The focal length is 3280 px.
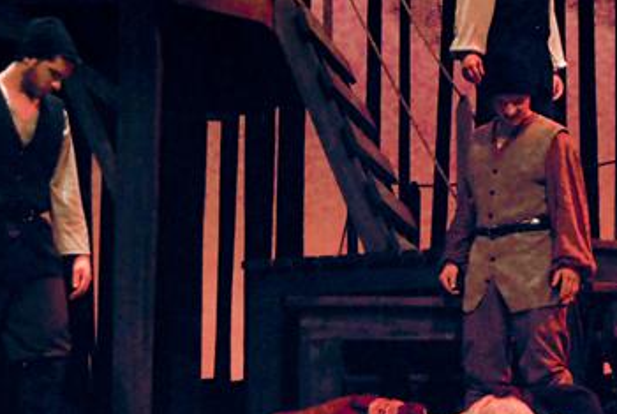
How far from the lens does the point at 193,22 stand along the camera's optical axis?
637 inches

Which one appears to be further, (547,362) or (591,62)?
(591,62)

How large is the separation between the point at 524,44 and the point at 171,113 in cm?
277

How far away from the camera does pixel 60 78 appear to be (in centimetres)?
1348

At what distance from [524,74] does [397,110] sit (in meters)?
12.3

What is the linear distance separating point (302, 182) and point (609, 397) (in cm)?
632

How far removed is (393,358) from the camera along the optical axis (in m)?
16.2

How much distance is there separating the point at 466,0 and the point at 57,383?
2.62m

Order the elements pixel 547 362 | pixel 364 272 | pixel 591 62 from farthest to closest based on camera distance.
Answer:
pixel 591 62 > pixel 364 272 > pixel 547 362

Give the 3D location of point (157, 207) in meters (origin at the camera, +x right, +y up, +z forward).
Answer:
(-0.70, 0.00, 15.15)

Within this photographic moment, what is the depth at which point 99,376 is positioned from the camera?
18.3m

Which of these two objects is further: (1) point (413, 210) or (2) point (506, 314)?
(1) point (413, 210)

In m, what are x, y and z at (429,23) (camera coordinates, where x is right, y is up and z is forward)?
(0.99, 1.50, 26.87)

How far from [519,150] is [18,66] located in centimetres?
212

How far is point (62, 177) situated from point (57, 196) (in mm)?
98

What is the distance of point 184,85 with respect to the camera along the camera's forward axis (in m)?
17.8

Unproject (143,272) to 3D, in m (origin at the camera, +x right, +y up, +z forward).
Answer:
(-0.75, -0.30, 14.85)

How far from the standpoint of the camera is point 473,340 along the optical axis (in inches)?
538

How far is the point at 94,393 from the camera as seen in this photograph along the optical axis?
18.2m

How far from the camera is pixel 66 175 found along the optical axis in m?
13.8

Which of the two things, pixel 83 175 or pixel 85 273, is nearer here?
pixel 85 273

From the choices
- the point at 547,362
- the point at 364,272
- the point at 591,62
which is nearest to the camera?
the point at 547,362

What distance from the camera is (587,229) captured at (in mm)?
13629
